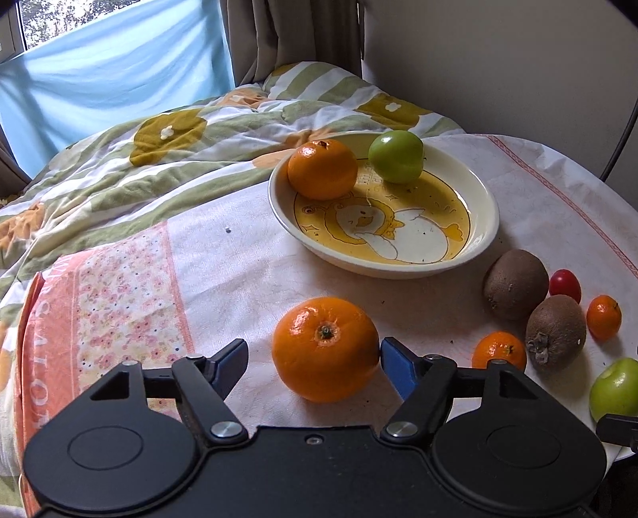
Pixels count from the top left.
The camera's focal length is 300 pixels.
the yellow duck plate @ (485, 235) camera depth = 19.8 cm
which nearer the cherry tomato @ (564, 285) or the green apple @ (396, 156) = the cherry tomato
the cloth @ (239, 279) camera distance = 22.3 cm
